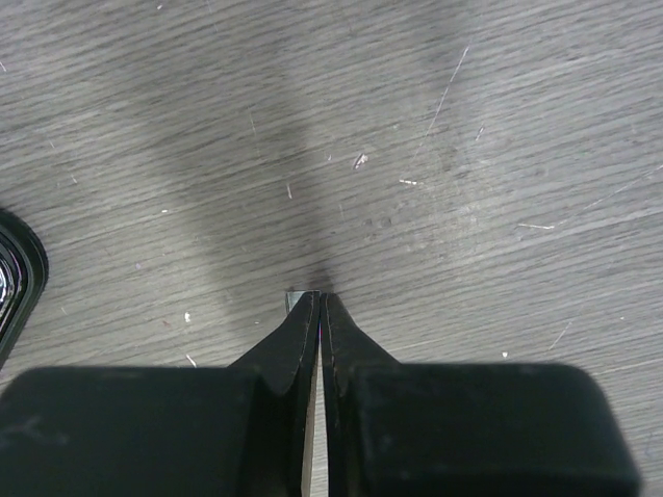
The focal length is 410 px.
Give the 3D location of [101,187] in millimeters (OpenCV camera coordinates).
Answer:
(-77, -20, 136)

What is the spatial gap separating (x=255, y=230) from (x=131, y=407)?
0.112 meters

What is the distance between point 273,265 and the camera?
0.147m

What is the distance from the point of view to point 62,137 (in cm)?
13.0

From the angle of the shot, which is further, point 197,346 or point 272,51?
point 197,346

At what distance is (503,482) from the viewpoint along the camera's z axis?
0.029 meters

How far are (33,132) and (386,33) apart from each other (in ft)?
0.378

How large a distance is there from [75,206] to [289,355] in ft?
0.331

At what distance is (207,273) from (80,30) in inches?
3.31

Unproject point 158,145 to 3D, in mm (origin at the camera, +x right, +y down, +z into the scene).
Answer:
(-56, -33, 131)

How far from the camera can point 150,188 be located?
0.136 metres

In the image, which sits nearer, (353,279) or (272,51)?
(272,51)

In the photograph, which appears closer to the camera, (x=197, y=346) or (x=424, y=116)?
(x=424, y=116)

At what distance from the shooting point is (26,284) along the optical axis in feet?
0.460

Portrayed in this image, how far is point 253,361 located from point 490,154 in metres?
0.100

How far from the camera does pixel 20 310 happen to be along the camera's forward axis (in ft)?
0.474

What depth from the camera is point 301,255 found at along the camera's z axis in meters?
0.145

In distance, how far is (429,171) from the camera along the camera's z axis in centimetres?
13.5

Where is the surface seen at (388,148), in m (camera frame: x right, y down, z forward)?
(0.018, -0.032, 0.133)

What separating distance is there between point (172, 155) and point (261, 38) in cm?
4.6

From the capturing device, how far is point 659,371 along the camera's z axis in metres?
0.167
